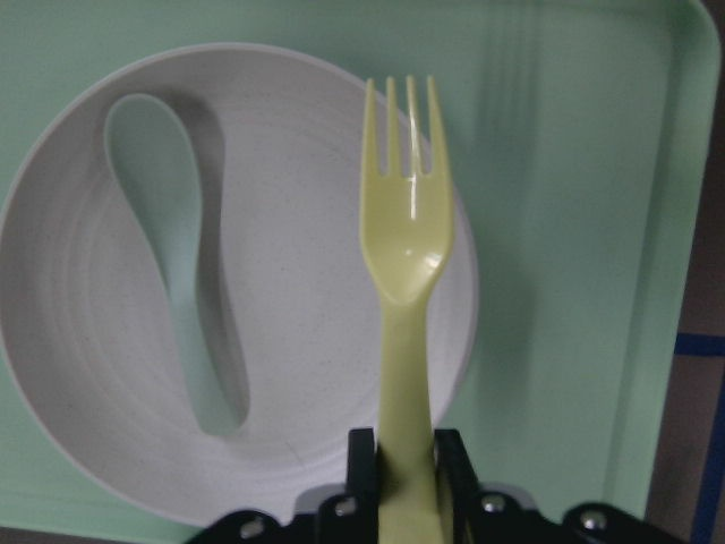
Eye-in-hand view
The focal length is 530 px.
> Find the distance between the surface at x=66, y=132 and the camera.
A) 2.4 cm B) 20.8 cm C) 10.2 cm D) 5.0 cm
B) 20.8 cm
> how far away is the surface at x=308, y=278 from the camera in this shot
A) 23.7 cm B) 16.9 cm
A) 23.7 cm
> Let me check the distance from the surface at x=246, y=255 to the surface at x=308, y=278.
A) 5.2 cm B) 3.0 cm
B) 3.0 cm
